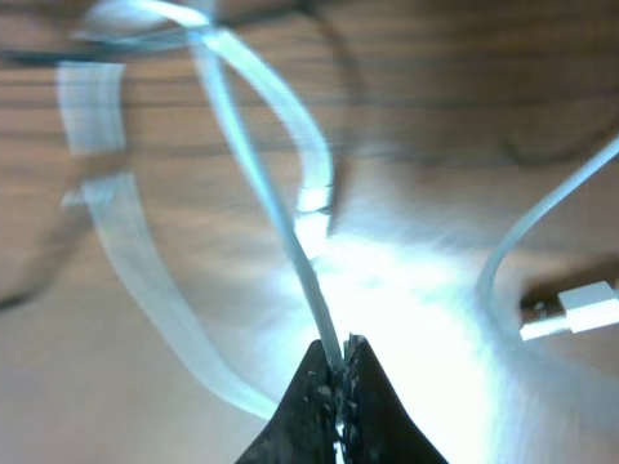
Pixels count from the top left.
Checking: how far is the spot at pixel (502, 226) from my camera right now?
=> About 119 millimeters.
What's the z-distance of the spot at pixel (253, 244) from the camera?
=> About 147 millimeters.
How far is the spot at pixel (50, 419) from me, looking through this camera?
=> About 219 millimeters.
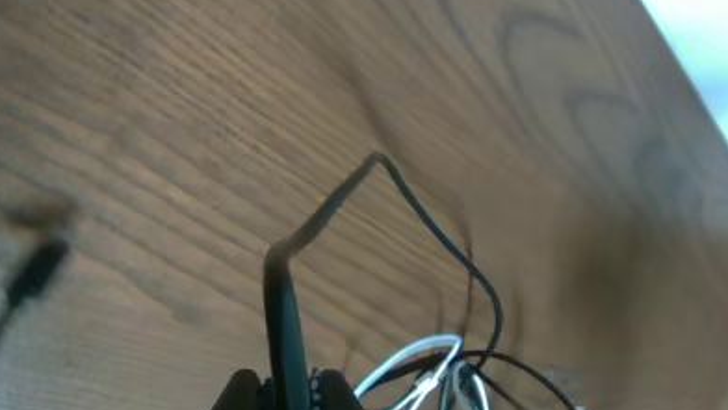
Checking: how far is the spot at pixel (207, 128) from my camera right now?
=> About 282 millimeters.
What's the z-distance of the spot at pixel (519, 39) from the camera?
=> About 421 millimeters.
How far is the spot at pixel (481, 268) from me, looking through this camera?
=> About 463 millimeters.
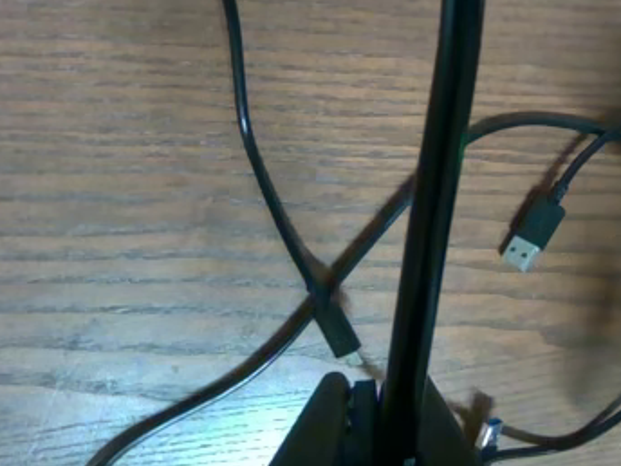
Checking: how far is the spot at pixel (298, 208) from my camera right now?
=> About 241 millimeters.
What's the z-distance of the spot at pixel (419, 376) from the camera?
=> About 77 millimeters.
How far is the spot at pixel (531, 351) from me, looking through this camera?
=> About 269 millimeters.
